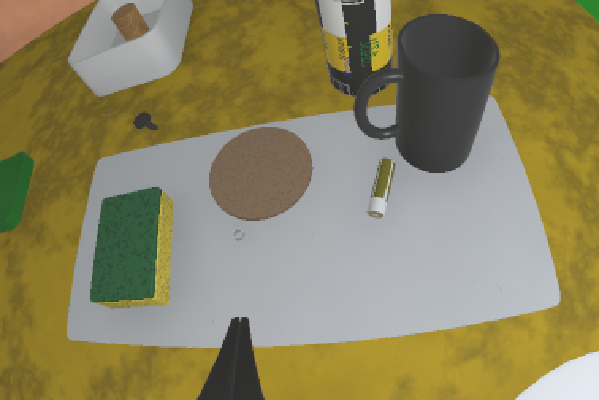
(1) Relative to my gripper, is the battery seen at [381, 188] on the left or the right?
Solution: Right.
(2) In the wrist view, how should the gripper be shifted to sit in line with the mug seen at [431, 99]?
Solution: 11.7 cm to the right / 7.1 cm up.
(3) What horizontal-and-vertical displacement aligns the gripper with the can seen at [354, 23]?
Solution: 7.8 cm to the right / 13.1 cm up.
